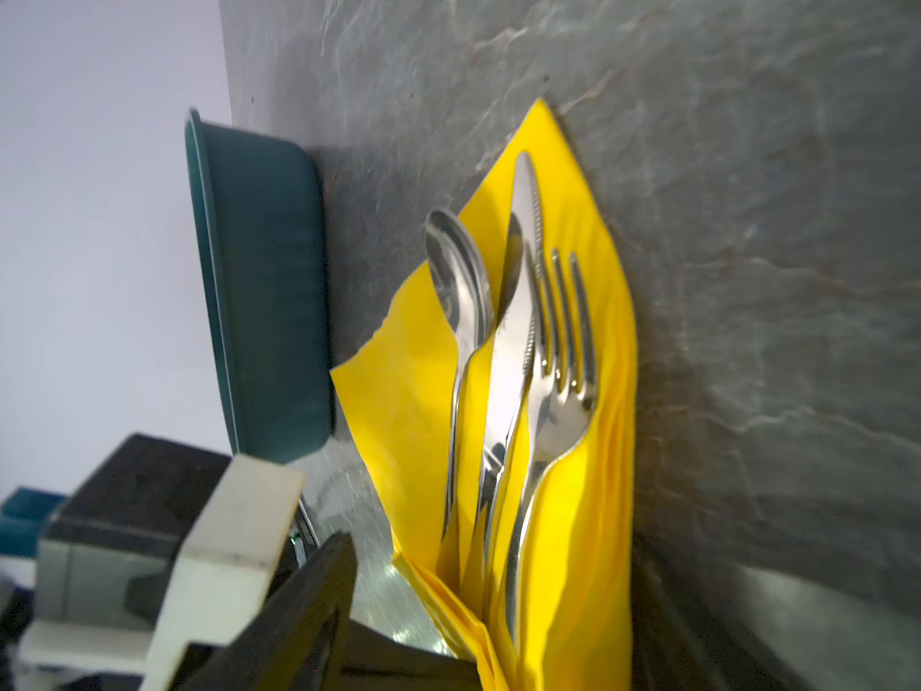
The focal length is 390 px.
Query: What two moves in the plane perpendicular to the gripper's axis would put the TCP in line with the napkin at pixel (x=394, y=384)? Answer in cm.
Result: 4.2 cm to the left / 2.0 cm down
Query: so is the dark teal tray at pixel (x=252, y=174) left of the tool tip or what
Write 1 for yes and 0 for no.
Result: 1
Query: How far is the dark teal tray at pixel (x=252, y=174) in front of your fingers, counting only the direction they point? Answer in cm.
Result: 18.0 cm
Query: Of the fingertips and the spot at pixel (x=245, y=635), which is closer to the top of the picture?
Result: the fingertips
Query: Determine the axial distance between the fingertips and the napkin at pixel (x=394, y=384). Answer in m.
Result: 0.098 m
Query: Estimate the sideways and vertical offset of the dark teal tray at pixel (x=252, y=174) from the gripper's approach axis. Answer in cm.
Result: 13.1 cm to the left / 6.3 cm up
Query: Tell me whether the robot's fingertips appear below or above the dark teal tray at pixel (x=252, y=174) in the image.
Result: below
